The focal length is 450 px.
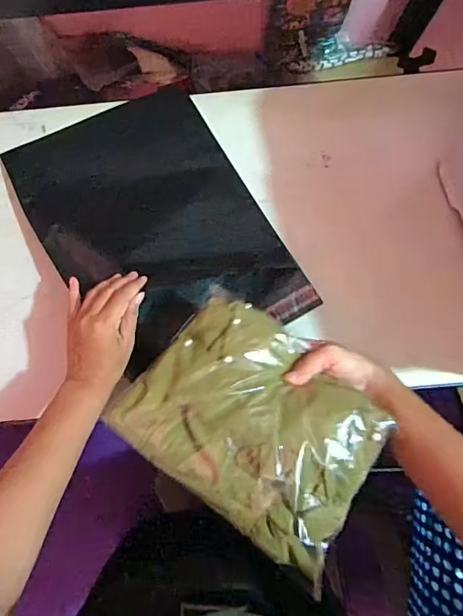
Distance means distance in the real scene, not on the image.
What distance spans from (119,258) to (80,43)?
28.90 inches

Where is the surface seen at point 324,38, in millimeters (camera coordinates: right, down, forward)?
(239, -701, 1116)

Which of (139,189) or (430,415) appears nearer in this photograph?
(430,415)

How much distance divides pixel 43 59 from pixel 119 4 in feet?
0.760

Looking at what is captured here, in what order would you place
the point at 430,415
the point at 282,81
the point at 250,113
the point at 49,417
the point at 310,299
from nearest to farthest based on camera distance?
1. the point at 49,417
2. the point at 430,415
3. the point at 310,299
4. the point at 250,113
5. the point at 282,81

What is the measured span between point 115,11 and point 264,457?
104.8 cm

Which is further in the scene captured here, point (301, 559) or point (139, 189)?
point (139, 189)

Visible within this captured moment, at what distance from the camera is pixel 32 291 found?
571mm

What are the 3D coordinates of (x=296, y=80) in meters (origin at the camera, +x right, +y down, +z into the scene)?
(0.170, -0.613, 1.160)

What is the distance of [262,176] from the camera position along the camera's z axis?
24.99 inches

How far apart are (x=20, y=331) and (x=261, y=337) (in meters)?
0.311

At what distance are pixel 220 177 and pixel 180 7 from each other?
2.212ft

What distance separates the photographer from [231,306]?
0.507 m

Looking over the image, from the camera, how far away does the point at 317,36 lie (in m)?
1.082

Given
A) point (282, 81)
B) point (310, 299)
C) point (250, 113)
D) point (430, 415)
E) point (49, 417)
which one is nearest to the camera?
point (49, 417)

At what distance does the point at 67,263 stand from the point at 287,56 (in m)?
0.910

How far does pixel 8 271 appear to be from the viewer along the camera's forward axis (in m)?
0.570

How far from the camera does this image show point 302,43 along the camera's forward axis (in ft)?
3.593

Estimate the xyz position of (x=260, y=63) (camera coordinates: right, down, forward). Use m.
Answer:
(0.074, -0.636, 1.104)

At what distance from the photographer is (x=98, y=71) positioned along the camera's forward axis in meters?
1.009

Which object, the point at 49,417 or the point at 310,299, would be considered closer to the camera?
the point at 49,417

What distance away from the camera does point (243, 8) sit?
1003 mm

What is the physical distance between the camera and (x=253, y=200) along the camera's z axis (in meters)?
0.615
